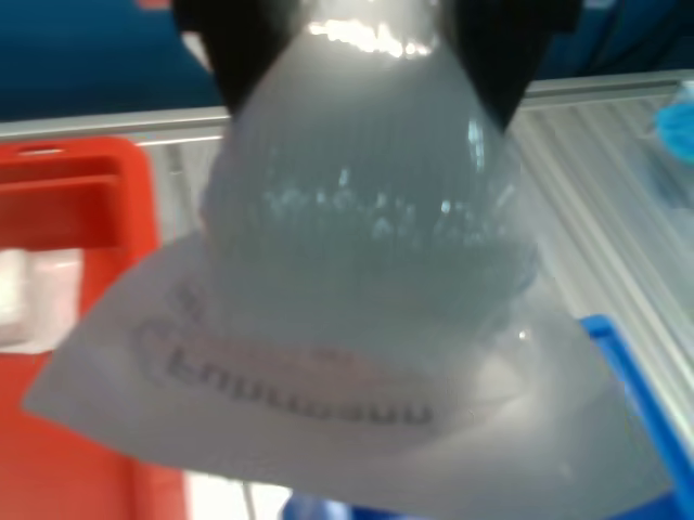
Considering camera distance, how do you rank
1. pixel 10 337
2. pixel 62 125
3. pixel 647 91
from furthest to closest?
1. pixel 647 91
2. pixel 62 125
3. pixel 10 337

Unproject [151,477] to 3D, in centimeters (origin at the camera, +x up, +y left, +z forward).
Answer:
(-9.2, 8.1, 27.4)

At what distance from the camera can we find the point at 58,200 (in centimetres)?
38.8

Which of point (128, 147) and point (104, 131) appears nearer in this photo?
point (128, 147)

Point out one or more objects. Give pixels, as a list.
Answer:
- held bandage [358,326]

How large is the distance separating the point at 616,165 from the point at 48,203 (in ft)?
1.454

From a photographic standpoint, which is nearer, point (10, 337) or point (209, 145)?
point (10, 337)

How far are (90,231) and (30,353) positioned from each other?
0.082 m

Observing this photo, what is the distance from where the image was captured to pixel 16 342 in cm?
37.7

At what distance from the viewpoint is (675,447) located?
10.73 inches

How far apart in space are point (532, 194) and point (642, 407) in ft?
0.886

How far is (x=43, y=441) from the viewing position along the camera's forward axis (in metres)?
0.350

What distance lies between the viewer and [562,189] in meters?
0.538

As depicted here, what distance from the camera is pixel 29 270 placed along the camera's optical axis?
38.8 centimetres

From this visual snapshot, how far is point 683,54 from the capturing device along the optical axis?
0.703 meters

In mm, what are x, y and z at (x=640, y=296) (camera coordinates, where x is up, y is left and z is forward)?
(-31, -211, 481)

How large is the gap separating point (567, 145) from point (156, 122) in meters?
0.342

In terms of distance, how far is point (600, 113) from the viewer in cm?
60.8
